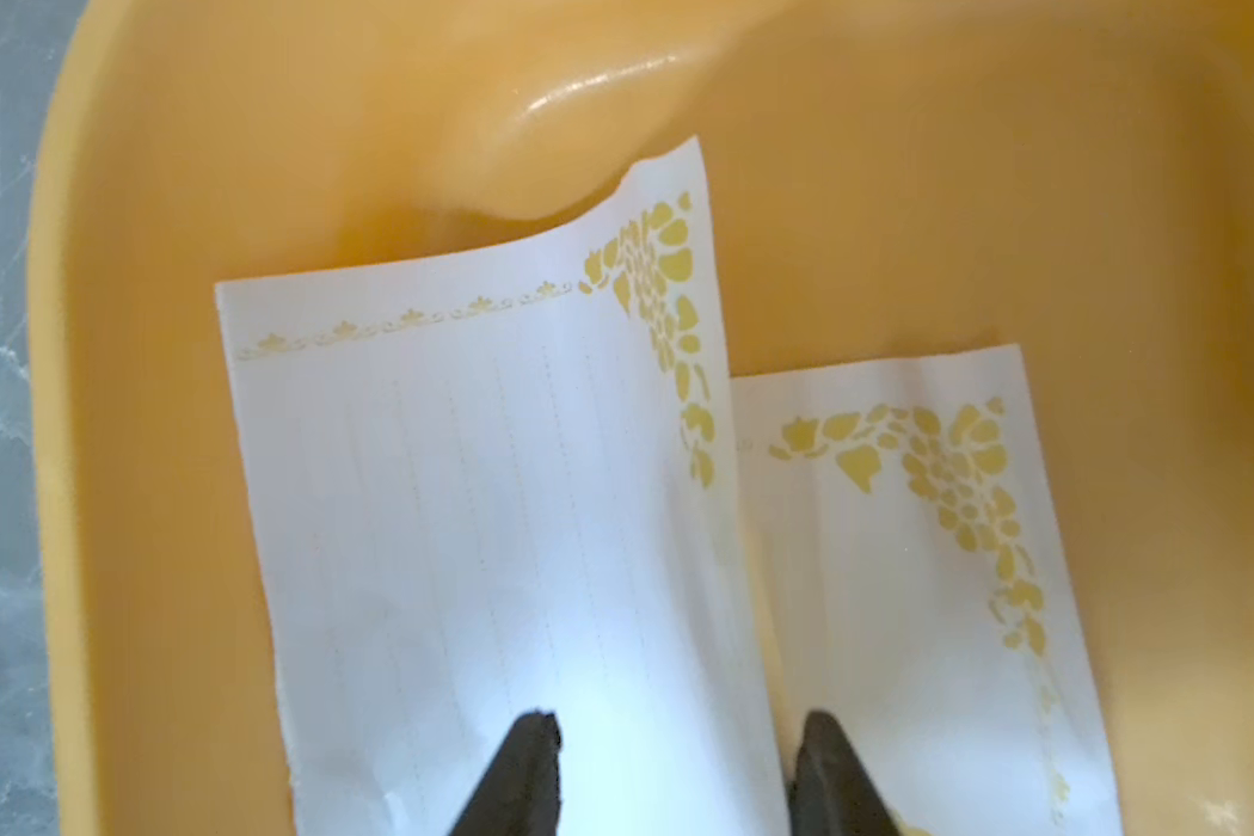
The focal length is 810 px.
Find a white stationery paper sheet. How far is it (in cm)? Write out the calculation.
Position in the image: (483, 410)
Edge pixels: (274, 637), (746, 576)
Size in the image = √((746 - 274)² + (637 - 576)²) = 476 px
Real size ≈ 7.1 cm
Distance = focal length · real size / size in the image = 810 · 7.1 / 476 = 12.1 cm
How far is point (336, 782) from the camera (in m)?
0.12
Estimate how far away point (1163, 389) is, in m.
0.12
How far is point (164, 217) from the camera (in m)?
0.10
